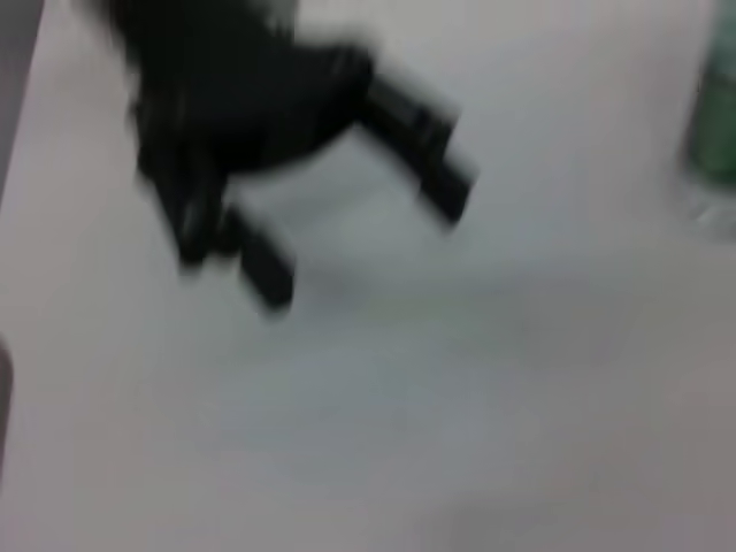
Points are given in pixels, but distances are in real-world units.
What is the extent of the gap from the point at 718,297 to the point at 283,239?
20.3 centimetres

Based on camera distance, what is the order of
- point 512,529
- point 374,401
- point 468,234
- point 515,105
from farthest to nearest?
point 515,105
point 468,234
point 374,401
point 512,529

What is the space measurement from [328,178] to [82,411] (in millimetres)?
168

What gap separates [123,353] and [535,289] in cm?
19.2

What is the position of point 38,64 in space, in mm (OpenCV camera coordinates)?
(-237, -150, 495)

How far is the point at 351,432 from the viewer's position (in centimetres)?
28.3

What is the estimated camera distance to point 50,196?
40.4 cm

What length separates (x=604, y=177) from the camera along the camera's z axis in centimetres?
34.9

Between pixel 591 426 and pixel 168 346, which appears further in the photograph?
pixel 168 346

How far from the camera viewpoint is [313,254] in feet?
1.138

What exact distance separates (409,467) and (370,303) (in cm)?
8.2

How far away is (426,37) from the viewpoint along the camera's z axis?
447mm

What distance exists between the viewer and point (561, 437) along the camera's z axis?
26.9 centimetres

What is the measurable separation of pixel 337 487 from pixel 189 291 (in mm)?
130

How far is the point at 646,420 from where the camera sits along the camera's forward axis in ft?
0.883

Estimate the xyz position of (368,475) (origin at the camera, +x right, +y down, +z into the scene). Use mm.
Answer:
(-3, 77, 271)

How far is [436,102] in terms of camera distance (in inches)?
15.94

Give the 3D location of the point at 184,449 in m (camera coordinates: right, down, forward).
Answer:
(-0.079, 0.071, 0.290)

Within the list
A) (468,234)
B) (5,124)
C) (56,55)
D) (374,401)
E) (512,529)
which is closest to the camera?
(512,529)

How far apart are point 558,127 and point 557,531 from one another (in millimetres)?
217

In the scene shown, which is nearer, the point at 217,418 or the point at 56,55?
the point at 217,418

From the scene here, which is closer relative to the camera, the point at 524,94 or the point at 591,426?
the point at 591,426

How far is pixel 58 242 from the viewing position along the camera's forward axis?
1.245 ft
